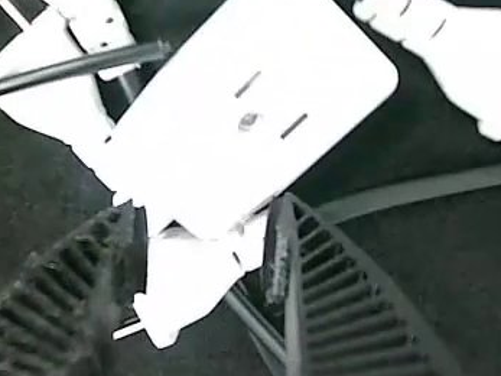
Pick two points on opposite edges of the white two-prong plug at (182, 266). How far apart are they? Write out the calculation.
Real size ≈ 1.9 cm
Opposite edges: (154, 236), (217, 303)
Size in the image = √((217 − 154)² + (303 − 236)²) = 92 px
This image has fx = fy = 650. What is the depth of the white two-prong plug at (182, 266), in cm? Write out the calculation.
Depth = focal length × real size / size in the image = 650 × 1.9 / 92 = 13.4 cm
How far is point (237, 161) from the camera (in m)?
0.117
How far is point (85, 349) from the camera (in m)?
0.095
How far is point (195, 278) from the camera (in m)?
0.129
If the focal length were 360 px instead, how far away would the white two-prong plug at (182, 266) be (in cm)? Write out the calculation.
Depth = focal length × real size / size in the image = 360 × 1.9 / 92 = 7.4 cm
